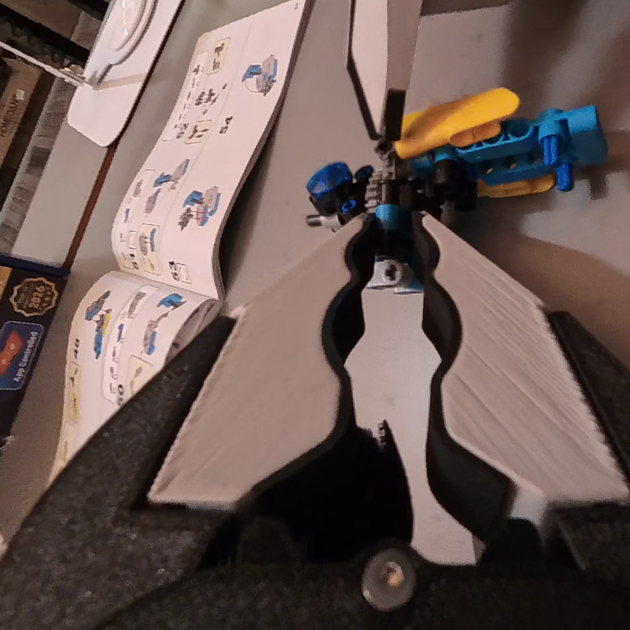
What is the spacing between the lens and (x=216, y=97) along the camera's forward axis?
31.8 centimetres

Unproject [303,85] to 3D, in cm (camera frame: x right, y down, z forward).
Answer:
(-0.4, -12.7, 25.7)

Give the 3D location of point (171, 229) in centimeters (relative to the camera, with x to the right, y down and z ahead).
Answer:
(-7.8, -5.2, 29.5)

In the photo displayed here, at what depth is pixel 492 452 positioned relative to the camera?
6.8 cm

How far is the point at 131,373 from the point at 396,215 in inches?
7.56

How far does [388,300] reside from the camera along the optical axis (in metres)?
0.187

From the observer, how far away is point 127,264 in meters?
0.344

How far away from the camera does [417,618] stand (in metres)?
0.052

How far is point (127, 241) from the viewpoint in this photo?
33.4 centimetres

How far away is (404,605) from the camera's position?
0.054 metres

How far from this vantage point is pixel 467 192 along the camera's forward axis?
0.479 ft

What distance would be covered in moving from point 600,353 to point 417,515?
10.3 centimetres

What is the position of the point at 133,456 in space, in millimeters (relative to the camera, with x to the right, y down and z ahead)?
(-24, 19, 76)

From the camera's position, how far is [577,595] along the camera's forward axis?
5.0 cm
